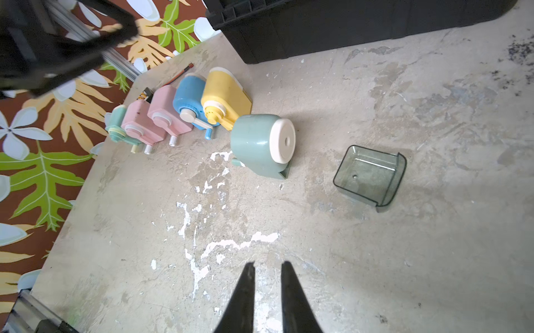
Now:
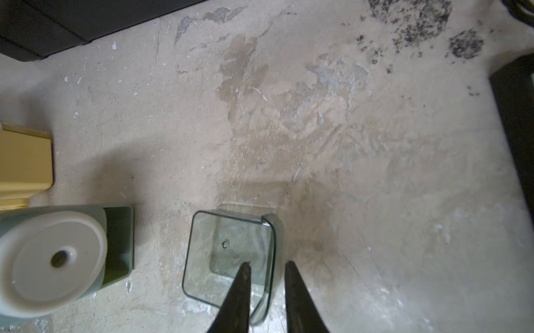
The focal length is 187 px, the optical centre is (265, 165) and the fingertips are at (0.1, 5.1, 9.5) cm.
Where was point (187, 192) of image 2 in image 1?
[334, 143]
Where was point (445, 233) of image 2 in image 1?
out of view
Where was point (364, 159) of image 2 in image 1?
[481, 146]
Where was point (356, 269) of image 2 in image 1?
[457, 212]
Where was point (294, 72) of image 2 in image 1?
[432, 87]
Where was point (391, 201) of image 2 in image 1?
[500, 176]
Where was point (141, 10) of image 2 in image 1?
[328, 43]
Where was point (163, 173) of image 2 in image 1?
[319, 131]
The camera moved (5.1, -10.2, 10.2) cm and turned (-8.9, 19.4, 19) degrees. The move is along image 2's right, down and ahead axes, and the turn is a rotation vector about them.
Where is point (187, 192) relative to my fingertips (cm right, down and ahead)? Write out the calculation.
Same point in image 1: (334, 143)
Lens distortion: small
Corrected for the turn = (334, 143) rotated by (8.9, -19.4, -19) degrees = (255, 104)
Shift in y = 104 − 192 = -88 px
Pixels from centre = 104 − 165 = -61 px
Depth = (focal length × move down − pixels from centre × move ahead) ÷ shift = (187 × (-10.2) − (-61) × 10.2) ÷ (-88) = (-1907.4 − (-622.2)) ÷ (-88) = -1285.2 ÷ (-88) = 14.6 cm
Right of the camera ≈ -6.1 cm
Down from the camera ≈ 1.9 cm
From the fingertips = (right, down, depth) − fingertips = (-6.1, 1.9, 14.6) − (0.1, 5.1, 9.5) = (-6.2, -3.2, 5.1) cm
Between the fingers? no
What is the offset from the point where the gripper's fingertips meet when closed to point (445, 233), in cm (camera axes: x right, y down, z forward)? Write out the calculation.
Same point in image 1: out of view, so can't triangulate
Estimated depth ≈ 11.2 cm
Right of the camera ≈ 10.8 cm
Down from the camera ≈ 3.8 cm
From the fingertips = (right, down, depth) − fingertips = (10.8, 3.8, 11.2) − (0.1, 5.1, 9.5) = (10.7, -1.3, 1.7) cm
Between the fingers? no
